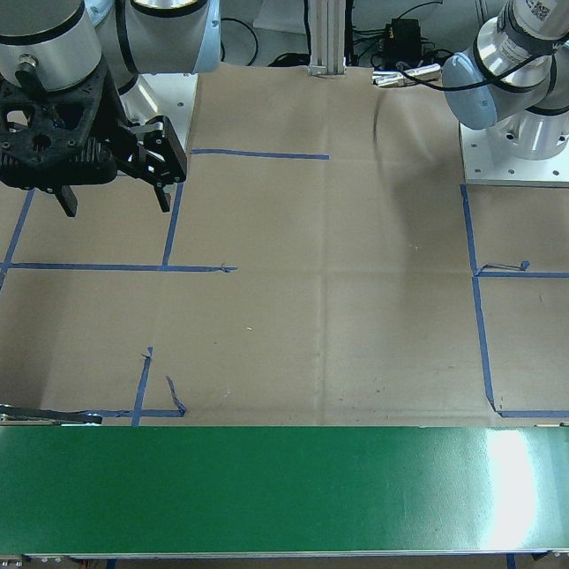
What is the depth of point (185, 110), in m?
1.123
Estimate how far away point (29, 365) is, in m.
0.868
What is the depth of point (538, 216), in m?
1.050
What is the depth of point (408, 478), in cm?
74.5
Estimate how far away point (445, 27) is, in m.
2.335
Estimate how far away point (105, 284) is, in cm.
94.2
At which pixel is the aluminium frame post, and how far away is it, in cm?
(328, 18), 108.9 cm
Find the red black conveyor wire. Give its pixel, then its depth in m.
(84, 565), 0.732 m
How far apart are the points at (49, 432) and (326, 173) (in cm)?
60.3
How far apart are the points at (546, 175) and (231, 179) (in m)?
0.551
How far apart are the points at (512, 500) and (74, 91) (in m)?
0.620
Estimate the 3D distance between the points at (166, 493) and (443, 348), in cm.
42.9
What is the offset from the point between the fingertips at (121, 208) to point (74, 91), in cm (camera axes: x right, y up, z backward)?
3.1, 5.8, 16.3
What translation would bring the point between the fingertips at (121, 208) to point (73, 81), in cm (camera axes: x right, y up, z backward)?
3.3, 6.3, 16.8
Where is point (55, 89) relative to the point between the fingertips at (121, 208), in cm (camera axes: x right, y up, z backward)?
2.2, 5.5, 17.4
